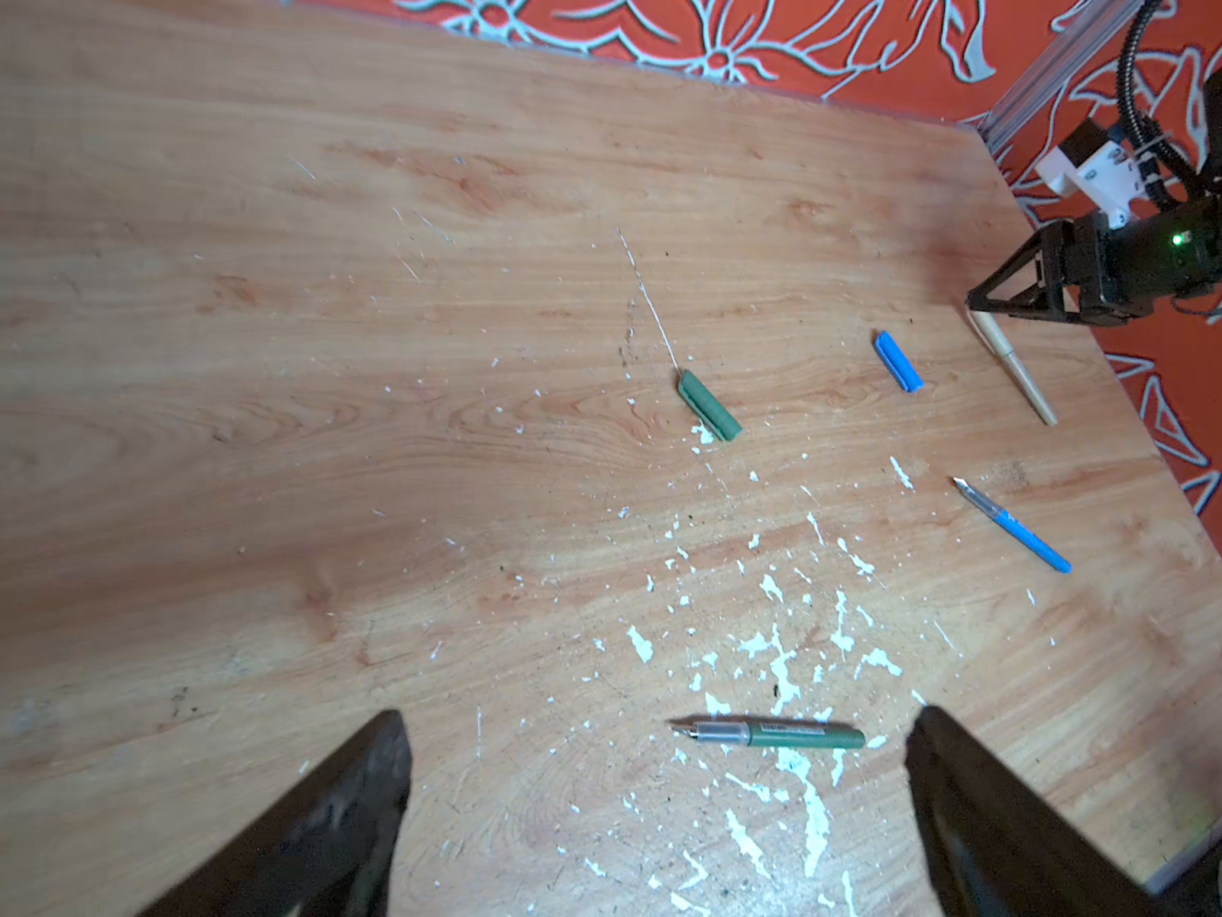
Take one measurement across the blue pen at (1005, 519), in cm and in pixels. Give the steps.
True size ~ 12.2 cm
Edges: (954, 477), (1069, 572)
Size in pixels = sqrt((1069 - 954)**2 + (572 - 477)**2) = 149 px
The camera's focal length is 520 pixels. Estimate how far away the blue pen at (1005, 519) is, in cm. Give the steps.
Depth = focal length * true size / size in pixels = 520 * 12.2 / 149 = 42.6 cm
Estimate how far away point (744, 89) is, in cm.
55.2
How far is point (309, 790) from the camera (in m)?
0.07
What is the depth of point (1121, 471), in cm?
52.5
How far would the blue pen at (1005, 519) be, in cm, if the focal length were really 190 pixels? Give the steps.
Depth = focal length * true size / size in pixels = 190 * 12.2 / 149 = 15.6 cm
